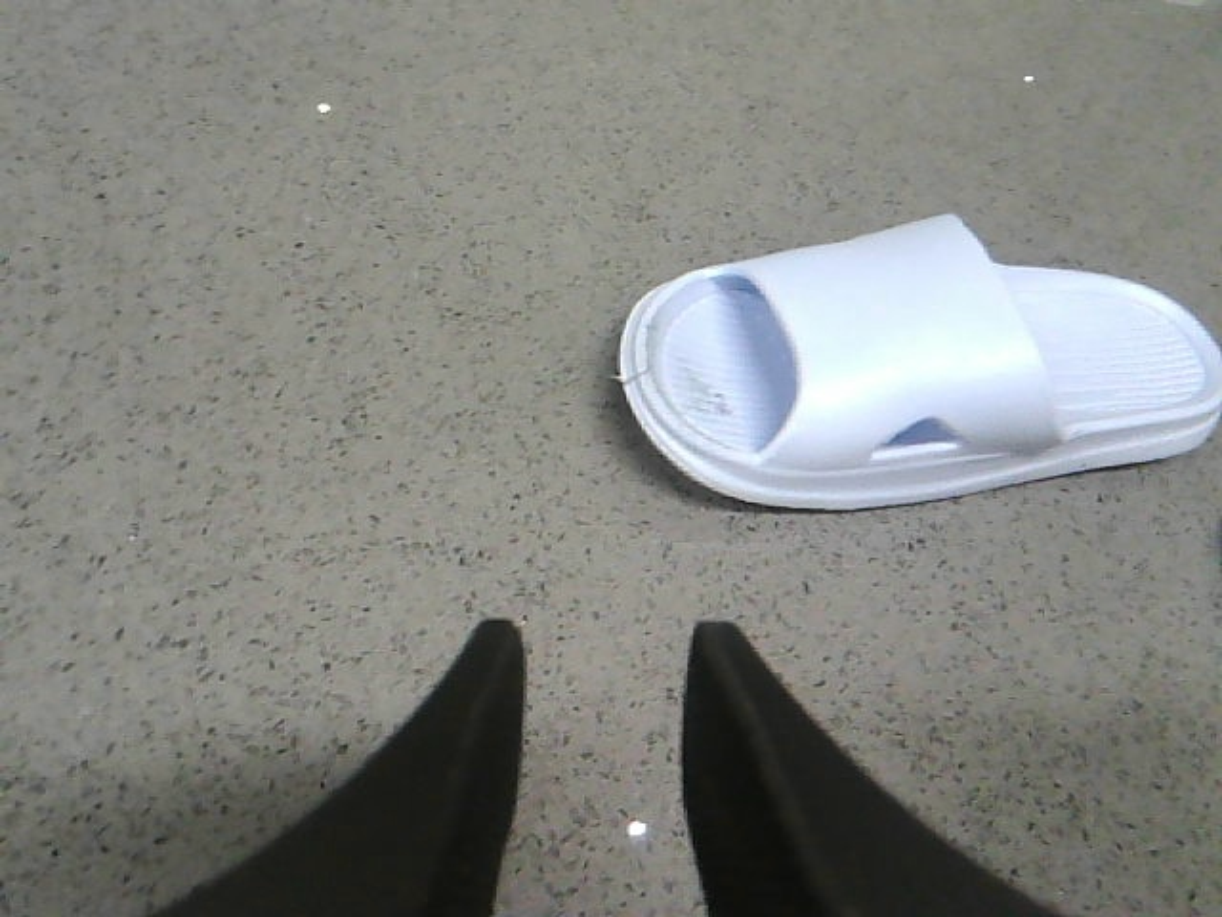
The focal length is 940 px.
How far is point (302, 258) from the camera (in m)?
0.324
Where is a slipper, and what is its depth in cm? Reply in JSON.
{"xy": [888, 367], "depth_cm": 28.0}
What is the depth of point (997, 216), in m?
0.428
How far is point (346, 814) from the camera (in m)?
0.071
